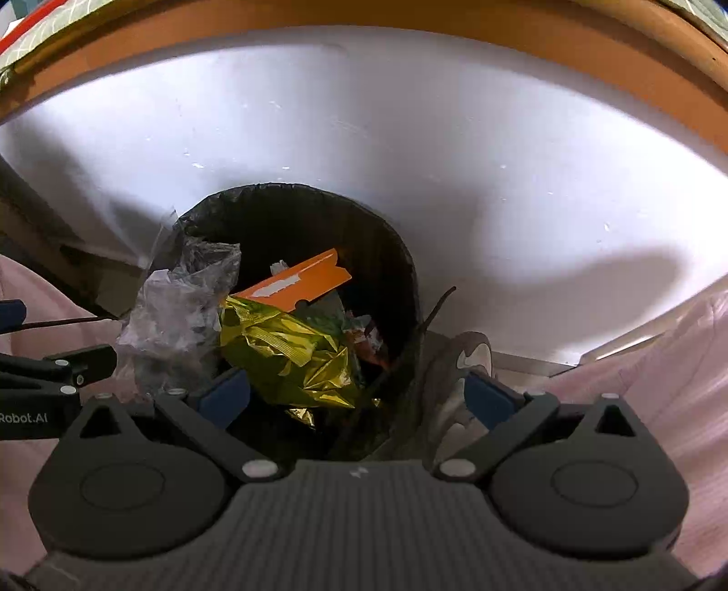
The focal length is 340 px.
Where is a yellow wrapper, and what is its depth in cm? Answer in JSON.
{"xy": [294, 364], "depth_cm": 26.9}
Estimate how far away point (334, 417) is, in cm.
31.6
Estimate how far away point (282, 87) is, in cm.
21.4
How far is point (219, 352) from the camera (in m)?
0.30
